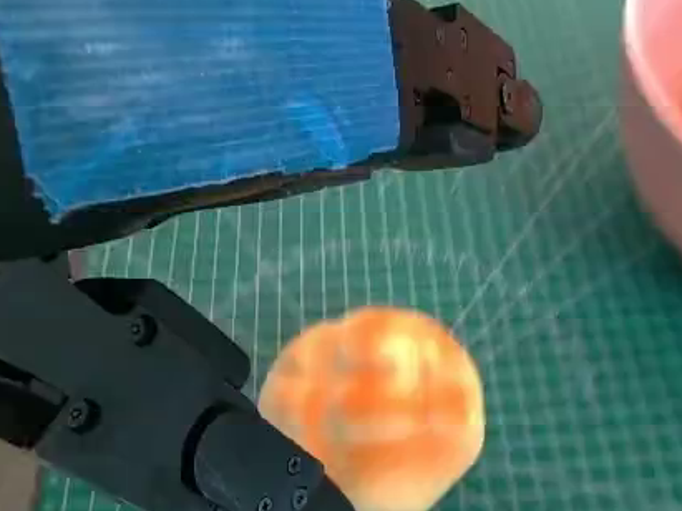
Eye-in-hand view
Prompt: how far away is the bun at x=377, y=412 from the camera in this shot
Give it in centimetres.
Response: 20.7 cm

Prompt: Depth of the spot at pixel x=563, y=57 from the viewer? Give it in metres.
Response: 0.359 m

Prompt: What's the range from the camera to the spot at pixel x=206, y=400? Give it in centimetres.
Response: 9.3 cm

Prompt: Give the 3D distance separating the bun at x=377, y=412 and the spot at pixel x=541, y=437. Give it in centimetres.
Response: 7.9 cm

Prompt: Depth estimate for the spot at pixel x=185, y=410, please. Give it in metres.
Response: 0.090 m

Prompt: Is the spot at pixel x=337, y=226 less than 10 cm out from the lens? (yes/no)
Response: no

